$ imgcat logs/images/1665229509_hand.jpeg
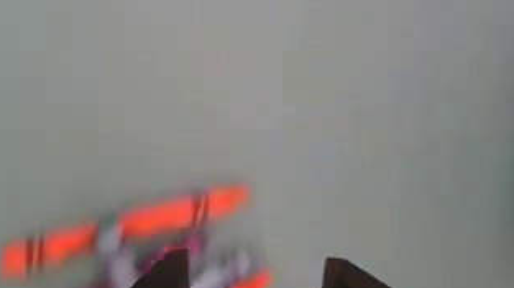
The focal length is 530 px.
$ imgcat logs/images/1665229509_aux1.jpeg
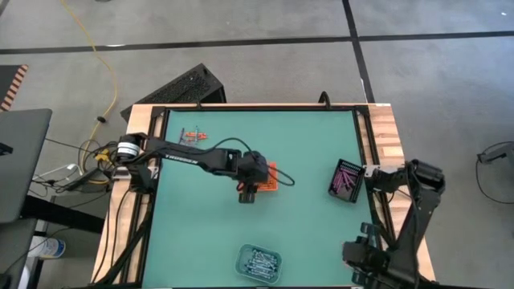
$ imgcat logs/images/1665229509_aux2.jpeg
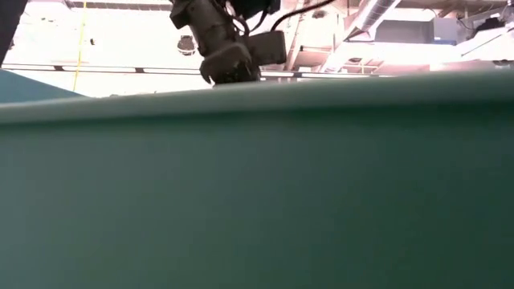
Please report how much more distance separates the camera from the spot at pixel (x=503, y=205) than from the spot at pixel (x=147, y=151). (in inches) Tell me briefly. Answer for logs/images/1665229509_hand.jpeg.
Roughly 2 in.
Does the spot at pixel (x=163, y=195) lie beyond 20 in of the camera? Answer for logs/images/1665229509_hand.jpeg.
no
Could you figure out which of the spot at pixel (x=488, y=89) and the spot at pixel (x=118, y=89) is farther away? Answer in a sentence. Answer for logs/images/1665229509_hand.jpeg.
The spot at pixel (x=488, y=89) lies farther out.
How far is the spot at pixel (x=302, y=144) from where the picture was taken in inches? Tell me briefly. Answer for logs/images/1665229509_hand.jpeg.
About 8 in.
